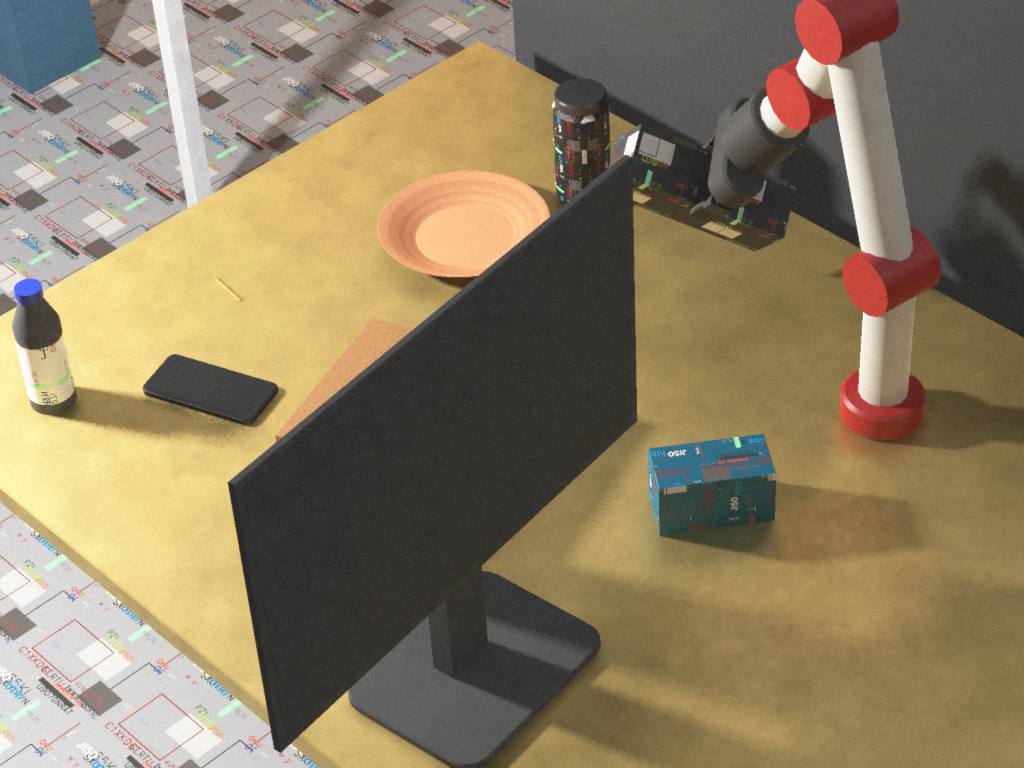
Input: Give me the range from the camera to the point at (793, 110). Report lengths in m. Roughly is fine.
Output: 2.5
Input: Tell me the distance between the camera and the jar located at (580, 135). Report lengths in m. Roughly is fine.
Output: 2.9
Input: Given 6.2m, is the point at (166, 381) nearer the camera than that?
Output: Yes.
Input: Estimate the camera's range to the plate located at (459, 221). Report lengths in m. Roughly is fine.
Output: 3.0
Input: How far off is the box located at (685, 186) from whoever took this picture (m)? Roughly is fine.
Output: 2.7
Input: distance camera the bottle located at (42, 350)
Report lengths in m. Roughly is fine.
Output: 2.7
